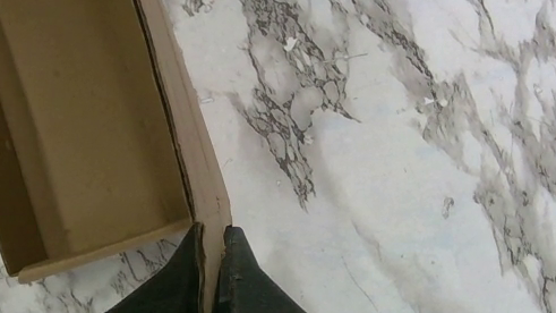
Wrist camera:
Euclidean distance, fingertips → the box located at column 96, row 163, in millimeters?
127 mm
